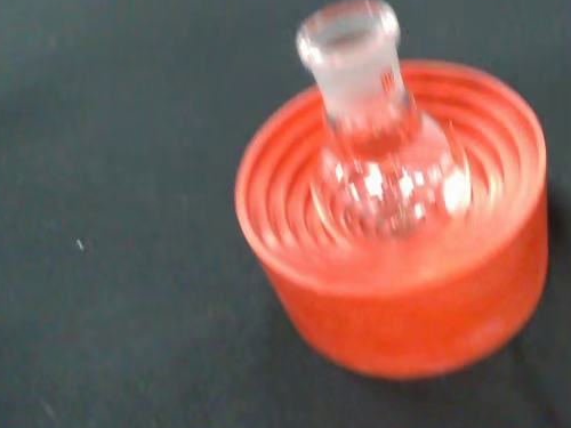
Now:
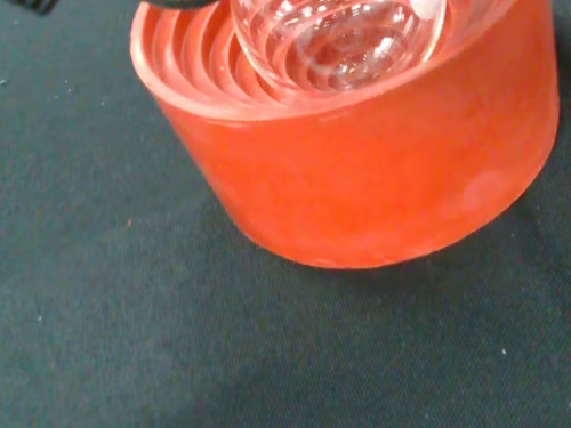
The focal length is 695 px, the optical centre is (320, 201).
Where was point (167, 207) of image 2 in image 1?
[239, 301]
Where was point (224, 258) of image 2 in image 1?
[286, 353]
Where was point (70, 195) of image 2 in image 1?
[160, 280]
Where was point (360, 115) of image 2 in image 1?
[406, 296]
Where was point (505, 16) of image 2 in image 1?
[511, 234]
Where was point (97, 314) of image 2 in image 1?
[187, 388]
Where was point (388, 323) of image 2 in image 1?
[410, 424]
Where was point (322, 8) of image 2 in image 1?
[379, 192]
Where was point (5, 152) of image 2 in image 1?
[102, 231]
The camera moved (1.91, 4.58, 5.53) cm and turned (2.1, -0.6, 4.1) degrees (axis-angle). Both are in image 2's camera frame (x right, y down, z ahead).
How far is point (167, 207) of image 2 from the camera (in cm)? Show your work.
Same point in image 1: (239, 301)
Lens distortion: small
With the camera's turn undone = (239, 301) rotated by (-2.1, 0.6, -4.1) degrees = (254, 332)
Shift in y = 332 - 207 = 125 px
Pixels from centre = 332 - 201 = 131 px
Depth = (focal length * move down - pixels from centre * move ahead) / shift = (695 * 4.58 - 131 * 5.53) / 125 = (3183.1 - 724.43) / 125 = 2458.67 / 125 = 19.7 cm
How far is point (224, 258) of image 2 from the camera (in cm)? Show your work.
Same point in image 1: (286, 353)
Lens distortion: small
With the camera's turn undone = (286, 353) rotated by (-2.1, 0.6, -4.1) degrees = (305, 382)
Shift in y = 382 - 258 = 124 px
Pixels from centre = 382 - 201 = 181 px
Depth = (focal length * move down - pixels from centre * move ahead) / shift = (695 * 4.58 - 181 * 5.53) / 124 = (3183.1 - 1000.93) / 124 = 2182.17 / 124 = 17.6 cm
